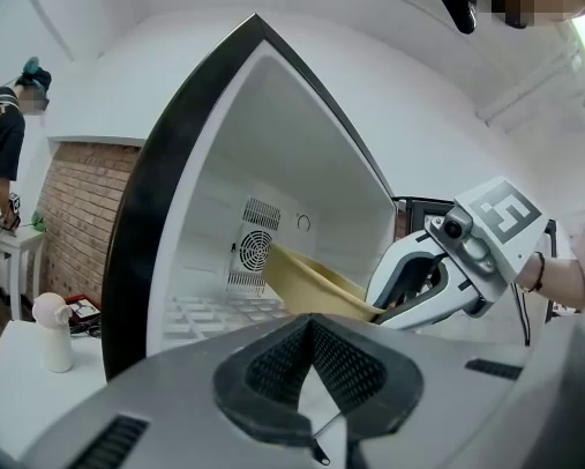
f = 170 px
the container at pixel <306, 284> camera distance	16.4 centimeters
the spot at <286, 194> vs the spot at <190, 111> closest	the spot at <190, 111>
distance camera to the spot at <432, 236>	15.3 centimeters
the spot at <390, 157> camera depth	75.3 centimeters
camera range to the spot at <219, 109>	7.9 centimeters
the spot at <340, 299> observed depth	14.2 centimeters
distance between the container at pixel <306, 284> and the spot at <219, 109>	15.4 centimeters
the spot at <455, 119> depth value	82.0 centimeters
